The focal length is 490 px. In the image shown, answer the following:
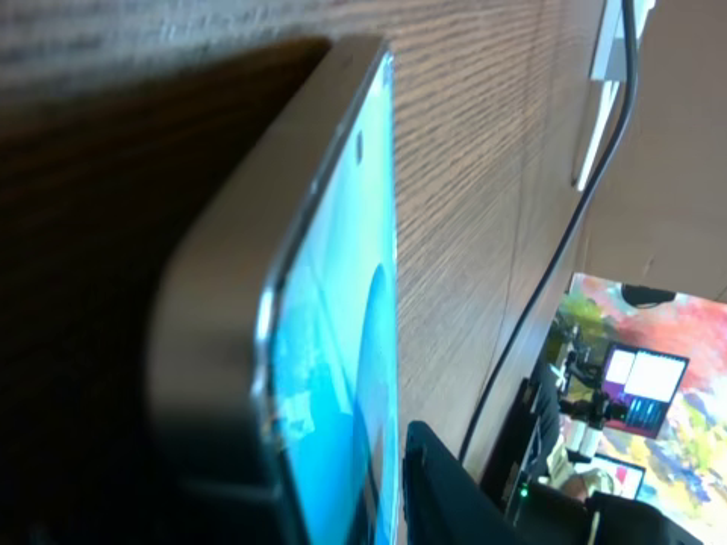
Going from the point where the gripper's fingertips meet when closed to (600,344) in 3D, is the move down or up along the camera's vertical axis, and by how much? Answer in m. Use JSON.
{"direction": "down", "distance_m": 0.311}

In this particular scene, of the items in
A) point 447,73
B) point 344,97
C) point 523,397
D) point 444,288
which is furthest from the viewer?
point 523,397

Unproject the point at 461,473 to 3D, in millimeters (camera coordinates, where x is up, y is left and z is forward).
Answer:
(-29, -14, 72)

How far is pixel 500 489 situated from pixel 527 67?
38.8cm

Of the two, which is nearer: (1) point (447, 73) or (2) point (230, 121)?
(2) point (230, 121)

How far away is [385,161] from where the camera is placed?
8.2cm

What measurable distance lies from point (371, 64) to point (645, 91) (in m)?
0.766

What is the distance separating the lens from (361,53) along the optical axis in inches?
2.98

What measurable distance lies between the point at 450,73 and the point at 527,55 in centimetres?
8.2

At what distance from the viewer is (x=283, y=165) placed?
0.200 feet

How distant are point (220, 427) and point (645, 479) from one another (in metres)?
3.138

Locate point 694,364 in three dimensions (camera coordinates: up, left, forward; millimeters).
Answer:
(-422, -1524, 2267)

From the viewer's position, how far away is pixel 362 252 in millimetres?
75

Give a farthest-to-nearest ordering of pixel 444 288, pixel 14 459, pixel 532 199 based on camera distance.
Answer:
pixel 532 199, pixel 444 288, pixel 14 459

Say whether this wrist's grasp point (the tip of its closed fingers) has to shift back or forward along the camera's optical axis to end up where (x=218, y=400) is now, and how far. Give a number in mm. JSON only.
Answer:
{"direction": "back", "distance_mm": 48}

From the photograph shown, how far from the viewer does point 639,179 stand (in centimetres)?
75.2

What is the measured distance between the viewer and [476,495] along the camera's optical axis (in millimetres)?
65

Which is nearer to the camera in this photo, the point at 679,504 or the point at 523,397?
the point at 523,397

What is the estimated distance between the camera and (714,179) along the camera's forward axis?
705 mm

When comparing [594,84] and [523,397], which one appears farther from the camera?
[523,397]

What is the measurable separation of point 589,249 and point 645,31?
342 millimetres

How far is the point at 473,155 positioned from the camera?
0.517ft

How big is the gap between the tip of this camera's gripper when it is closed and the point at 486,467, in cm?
40.8

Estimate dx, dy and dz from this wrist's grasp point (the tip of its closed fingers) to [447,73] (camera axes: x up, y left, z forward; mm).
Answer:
(83, -24, 27)

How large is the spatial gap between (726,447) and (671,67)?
94.25 inches

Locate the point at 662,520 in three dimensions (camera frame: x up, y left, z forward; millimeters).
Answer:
(-206, -249, 409)

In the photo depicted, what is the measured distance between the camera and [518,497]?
450mm
